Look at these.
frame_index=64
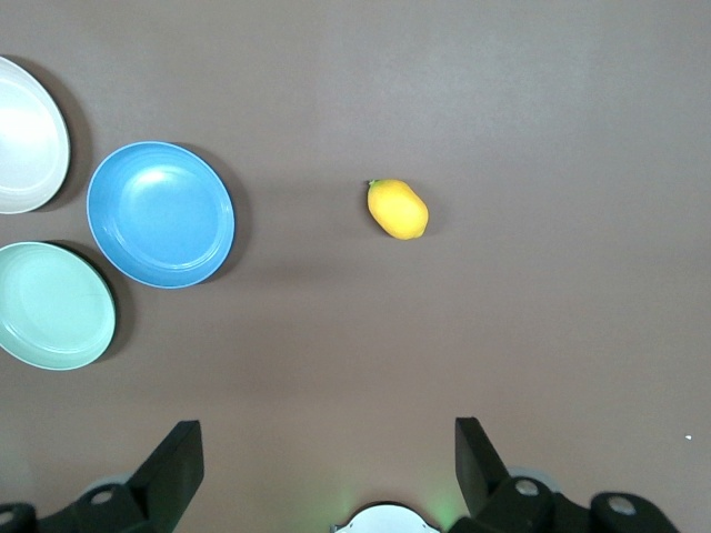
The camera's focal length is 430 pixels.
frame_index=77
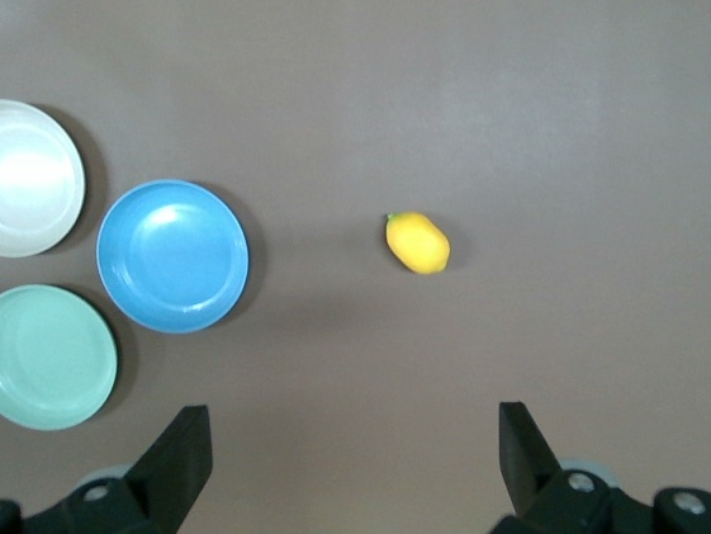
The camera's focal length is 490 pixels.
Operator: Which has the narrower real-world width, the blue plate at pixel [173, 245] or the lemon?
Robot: the lemon
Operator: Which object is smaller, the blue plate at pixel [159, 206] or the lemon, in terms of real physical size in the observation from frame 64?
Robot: the lemon
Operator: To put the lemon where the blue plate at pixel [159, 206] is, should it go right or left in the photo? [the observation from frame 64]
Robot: left
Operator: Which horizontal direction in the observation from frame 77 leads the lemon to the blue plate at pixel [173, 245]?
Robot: left
